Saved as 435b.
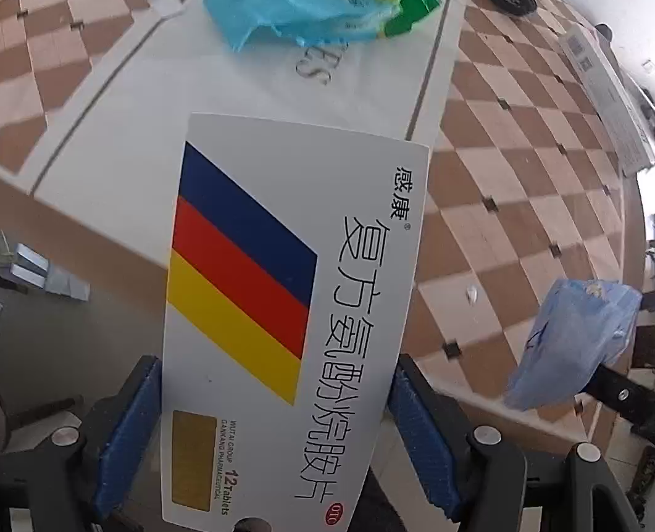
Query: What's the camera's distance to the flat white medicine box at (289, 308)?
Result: 9.9 cm
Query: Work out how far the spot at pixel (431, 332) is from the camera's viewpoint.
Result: 28.7 cm
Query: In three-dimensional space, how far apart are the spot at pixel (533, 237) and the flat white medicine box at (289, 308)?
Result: 32.3 cm
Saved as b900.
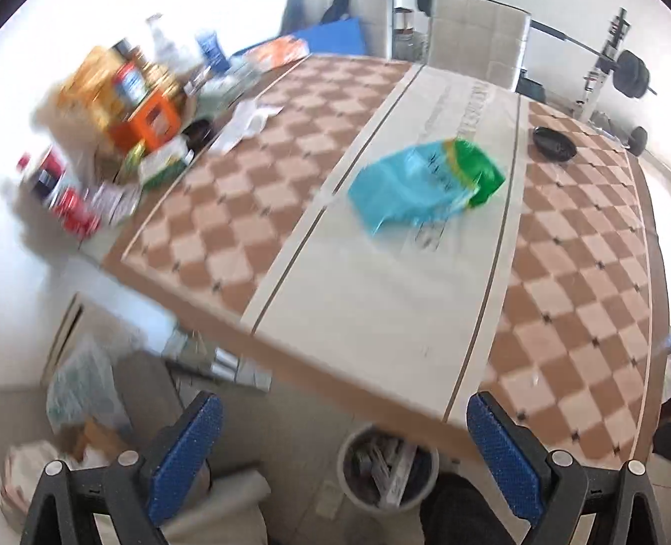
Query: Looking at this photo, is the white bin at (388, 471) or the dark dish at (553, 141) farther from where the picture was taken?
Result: The white bin
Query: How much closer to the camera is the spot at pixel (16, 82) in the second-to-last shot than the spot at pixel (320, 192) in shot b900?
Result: 18.4 cm
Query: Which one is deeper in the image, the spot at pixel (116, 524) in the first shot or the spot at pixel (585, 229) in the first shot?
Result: The spot at pixel (116, 524) in the first shot
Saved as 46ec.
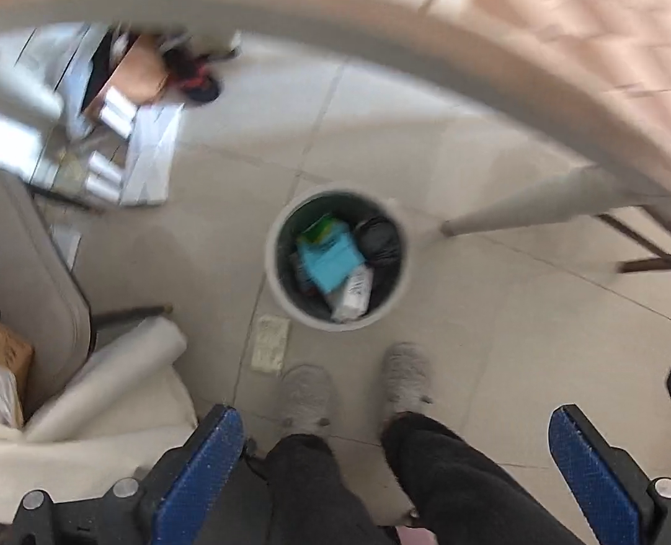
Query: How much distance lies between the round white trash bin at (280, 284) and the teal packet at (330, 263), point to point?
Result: 9.2 cm
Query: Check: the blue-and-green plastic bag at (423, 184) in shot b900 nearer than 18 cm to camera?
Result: No
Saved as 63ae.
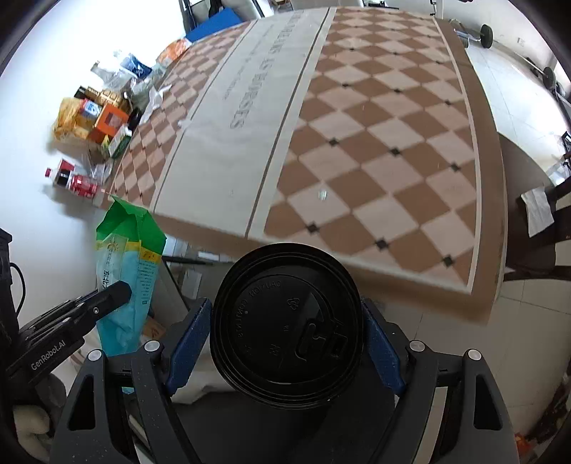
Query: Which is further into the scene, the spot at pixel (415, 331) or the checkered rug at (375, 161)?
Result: The spot at pixel (415, 331)
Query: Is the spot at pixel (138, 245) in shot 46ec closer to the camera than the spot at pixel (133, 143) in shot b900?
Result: No
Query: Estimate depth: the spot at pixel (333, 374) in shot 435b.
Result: 10.3 cm
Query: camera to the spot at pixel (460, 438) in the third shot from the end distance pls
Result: 25.8 cm
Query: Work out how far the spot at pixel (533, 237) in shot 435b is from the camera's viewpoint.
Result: 33.6 cm
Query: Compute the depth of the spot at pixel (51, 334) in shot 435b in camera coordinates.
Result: 81.2 cm
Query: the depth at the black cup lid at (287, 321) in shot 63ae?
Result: 10.2 cm
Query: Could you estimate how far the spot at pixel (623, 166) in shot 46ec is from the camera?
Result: 21.4 cm
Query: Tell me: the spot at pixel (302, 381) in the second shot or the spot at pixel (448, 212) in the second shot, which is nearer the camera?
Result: The spot at pixel (302, 381) in the second shot
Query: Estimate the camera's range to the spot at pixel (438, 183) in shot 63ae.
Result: 21.6 cm
